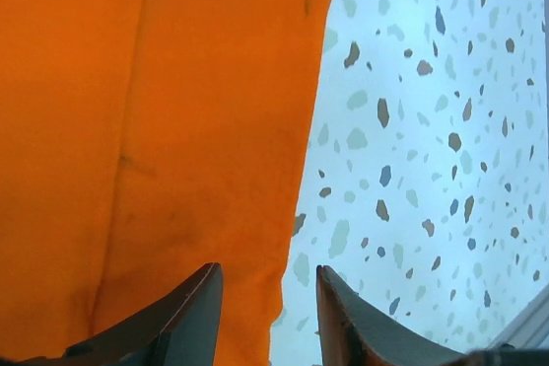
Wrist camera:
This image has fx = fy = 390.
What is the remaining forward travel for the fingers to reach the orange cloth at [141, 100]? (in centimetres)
The orange cloth at [141, 100]: 6.9 cm.

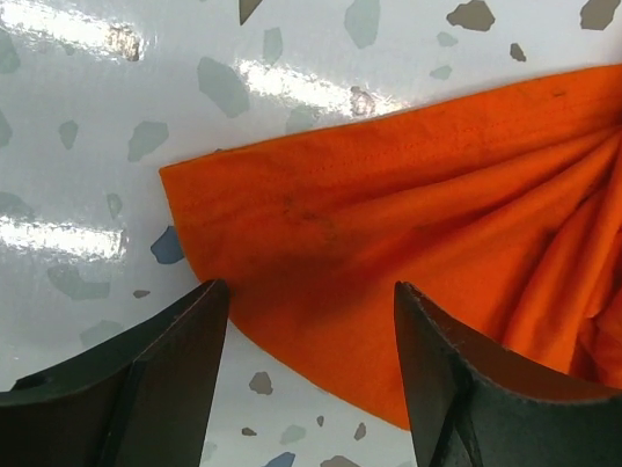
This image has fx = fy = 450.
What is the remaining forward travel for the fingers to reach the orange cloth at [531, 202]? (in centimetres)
The orange cloth at [531, 202]: 4.0 cm.

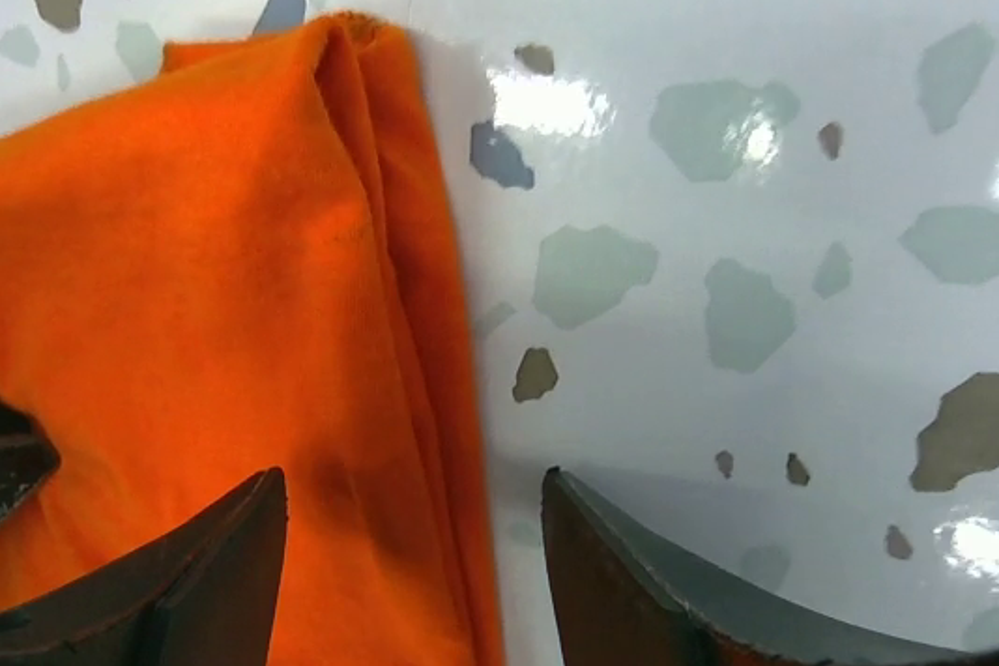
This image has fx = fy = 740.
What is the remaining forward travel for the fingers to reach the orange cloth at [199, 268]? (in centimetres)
The orange cloth at [199, 268]: 3.0 cm.

